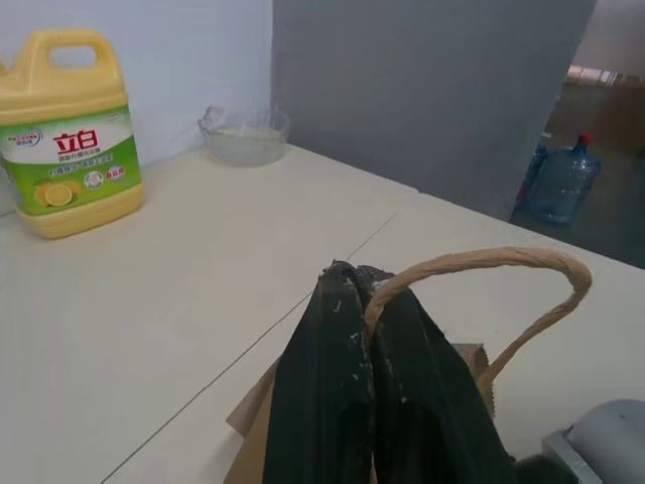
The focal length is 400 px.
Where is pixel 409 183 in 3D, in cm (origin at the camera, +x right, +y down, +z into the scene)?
(17.2, -12.0, 79.1)

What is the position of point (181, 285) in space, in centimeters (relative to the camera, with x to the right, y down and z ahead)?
(-15.7, 4.7, 44.1)

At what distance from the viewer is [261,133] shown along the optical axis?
762 millimetres

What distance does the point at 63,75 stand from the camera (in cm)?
42.2

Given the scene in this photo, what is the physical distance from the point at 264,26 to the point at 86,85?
435mm

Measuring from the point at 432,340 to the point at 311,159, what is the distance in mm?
701

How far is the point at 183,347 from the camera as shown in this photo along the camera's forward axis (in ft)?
1.22

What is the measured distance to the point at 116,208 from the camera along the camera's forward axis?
523mm

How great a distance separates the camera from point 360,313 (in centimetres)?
7.0

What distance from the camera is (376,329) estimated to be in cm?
6.8

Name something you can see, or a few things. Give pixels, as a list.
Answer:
- handle (484, 264)

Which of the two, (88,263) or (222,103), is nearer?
(88,263)

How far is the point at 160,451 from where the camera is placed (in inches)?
11.42

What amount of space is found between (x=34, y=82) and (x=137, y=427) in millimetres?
356

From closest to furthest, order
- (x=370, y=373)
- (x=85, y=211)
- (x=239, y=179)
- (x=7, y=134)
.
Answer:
(x=370, y=373) < (x=7, y=134) < (x=85, y=211) < (x=239, y=179)

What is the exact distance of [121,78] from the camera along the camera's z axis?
0.46m

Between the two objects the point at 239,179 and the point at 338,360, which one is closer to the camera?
the point at 338,360
